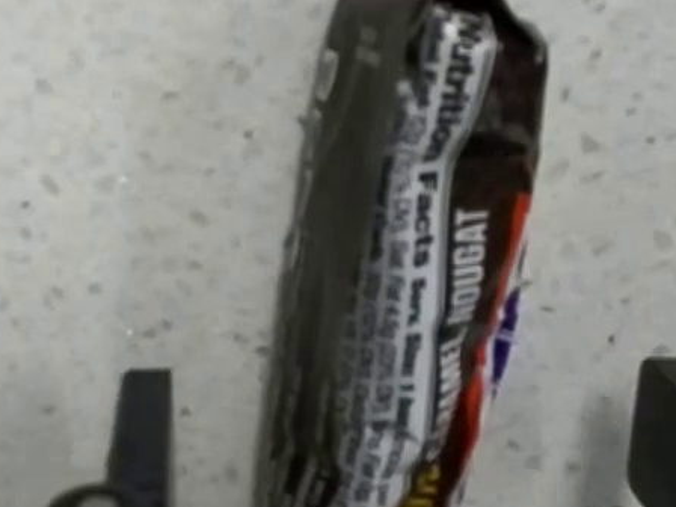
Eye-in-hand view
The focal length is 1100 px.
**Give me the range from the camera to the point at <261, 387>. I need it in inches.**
7.0 inches.

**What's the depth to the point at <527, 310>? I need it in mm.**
179 millimeters.

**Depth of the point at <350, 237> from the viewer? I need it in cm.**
14.9 centimeters.

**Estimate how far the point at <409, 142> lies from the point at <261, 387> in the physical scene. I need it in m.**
0.055 meters.

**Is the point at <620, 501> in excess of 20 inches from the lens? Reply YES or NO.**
NO.

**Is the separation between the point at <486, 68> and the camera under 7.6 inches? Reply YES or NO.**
YES.

